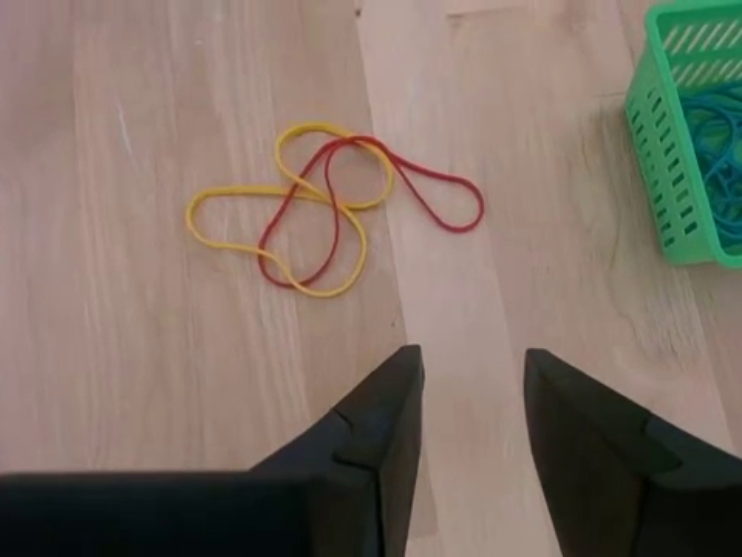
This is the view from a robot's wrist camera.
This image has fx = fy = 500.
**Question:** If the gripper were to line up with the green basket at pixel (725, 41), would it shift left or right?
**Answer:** right

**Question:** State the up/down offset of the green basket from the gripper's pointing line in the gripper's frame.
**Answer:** up by 3.1 in

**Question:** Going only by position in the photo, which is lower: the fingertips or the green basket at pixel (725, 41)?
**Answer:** the fingertips

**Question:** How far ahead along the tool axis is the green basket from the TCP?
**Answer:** around 6.1 in

